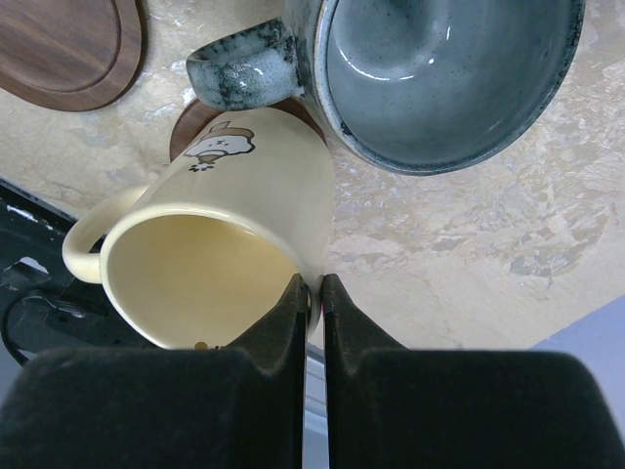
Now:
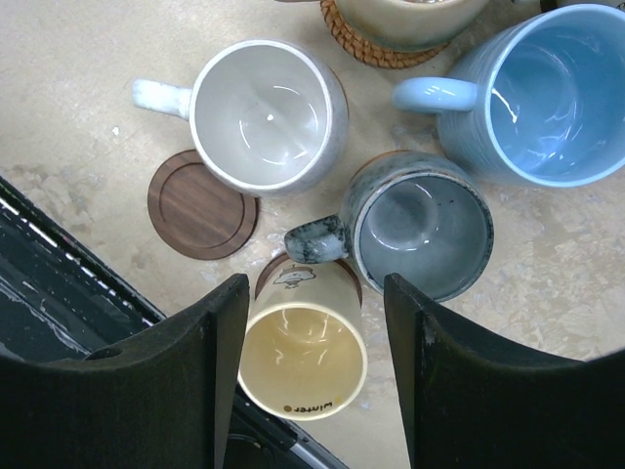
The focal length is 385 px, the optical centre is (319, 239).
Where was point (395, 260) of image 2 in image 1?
[376, 98]
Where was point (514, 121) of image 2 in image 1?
out of view
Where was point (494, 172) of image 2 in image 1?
out of view
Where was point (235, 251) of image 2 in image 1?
[122, 94]
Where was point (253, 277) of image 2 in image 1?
[162, 136]
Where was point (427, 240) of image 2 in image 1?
[429, 62]
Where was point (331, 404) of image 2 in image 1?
hidden
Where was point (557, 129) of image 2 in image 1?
out of view
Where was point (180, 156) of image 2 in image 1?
out of view
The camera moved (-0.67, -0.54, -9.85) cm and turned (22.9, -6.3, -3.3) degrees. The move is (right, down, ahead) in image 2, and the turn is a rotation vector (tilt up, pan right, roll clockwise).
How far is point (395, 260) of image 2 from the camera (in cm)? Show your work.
Same point in image 1: (376, 98)
Lens distortion: small
Without the rotation = (376, 98) rotated by (-22.9, 6.3, 3.3) degrees = (419, 261)
Shift in x = 419 - 395 = 24 px
Pixels from centre = 419 - 319 = 100 px
Depth = (focal length * move right - pixels from centre * move ahead) / shift = (385 * (-0.67) - 100 * (-9.85)) / 24 = (-257.95 - (-985)) / 24 = 727.05 / 24 = 30.3 cm
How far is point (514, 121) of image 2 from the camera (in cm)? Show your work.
Same point in image 1: out of view, so can't triangulate
Estimated depth ≈ 27.8 cm
